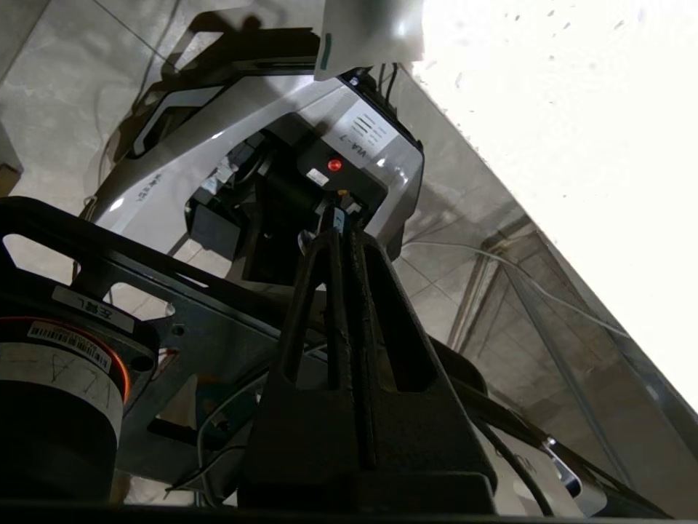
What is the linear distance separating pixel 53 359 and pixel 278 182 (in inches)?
29.16

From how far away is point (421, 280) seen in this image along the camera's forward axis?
1.46 metres

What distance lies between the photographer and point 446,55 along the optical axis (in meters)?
0.16

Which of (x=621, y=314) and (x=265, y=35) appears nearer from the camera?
(x=621, y=314)

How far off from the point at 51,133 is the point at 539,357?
1718 mm

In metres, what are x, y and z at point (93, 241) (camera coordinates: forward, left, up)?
(0.209, 0.119, 0.010)

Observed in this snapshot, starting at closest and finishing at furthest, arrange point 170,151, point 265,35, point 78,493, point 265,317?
point 78,493, point 265,317, point 170,151, point 265,35

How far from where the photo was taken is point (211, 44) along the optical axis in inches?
36.93

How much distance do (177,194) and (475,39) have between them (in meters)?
0.81

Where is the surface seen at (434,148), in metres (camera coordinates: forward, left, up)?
(1.155, -0.201, 0.271)

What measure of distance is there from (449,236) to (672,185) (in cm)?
116.7

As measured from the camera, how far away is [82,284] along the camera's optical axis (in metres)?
0.22

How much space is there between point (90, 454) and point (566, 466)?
1.427 feet

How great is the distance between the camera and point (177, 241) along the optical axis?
0.98 m

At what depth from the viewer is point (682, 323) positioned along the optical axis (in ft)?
0.90

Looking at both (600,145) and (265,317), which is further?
(265,317)

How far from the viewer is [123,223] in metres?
0.88

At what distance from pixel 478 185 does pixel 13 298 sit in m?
1.19

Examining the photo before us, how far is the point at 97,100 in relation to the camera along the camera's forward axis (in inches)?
38.02

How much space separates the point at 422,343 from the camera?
0.10 m

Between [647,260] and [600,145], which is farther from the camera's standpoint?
[647,260]

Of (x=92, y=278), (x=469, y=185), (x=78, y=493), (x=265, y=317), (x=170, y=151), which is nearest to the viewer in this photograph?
(x=78, y=493)

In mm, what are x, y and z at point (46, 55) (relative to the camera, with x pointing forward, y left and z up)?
(889, 603, 412)
